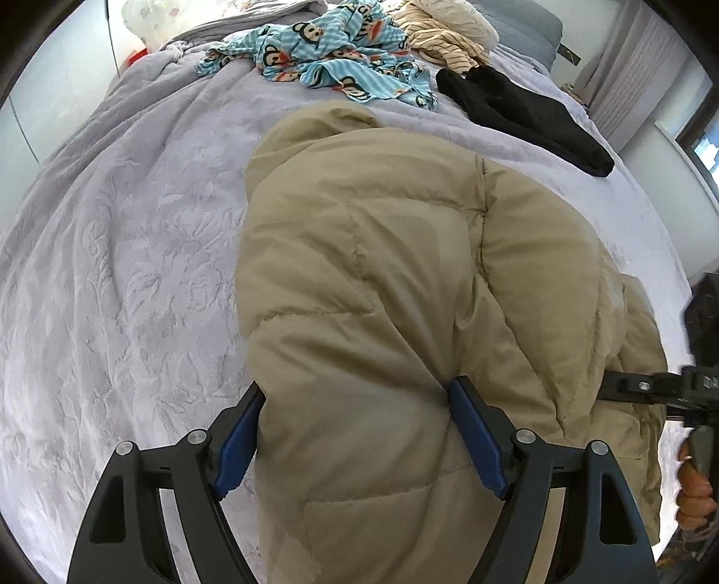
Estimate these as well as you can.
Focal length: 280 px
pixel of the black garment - 525,112
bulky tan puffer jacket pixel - 405,277
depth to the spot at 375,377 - 104 mm.
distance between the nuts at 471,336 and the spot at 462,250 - Not in the image.
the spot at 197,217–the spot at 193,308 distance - 99 mm.
